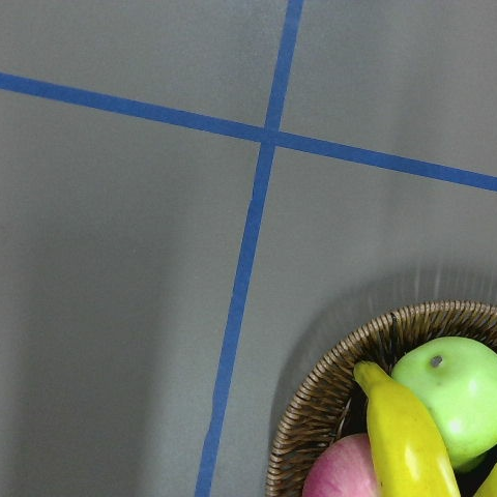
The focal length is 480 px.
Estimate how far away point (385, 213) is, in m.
0.334
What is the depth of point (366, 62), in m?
0.330
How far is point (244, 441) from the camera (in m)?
0.327
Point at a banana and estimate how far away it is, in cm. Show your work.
Location: (410, 455)
Edges: (369, 439), (434, 422)
Size in pixels = sqrt((434 - 369)**2 + (439 - 422)**2) = 67 px
Real size ~ 3.4 cm
Depth = focal length * real size / size in pixels = 480 * 3.4 / 67 = 24.4 cm
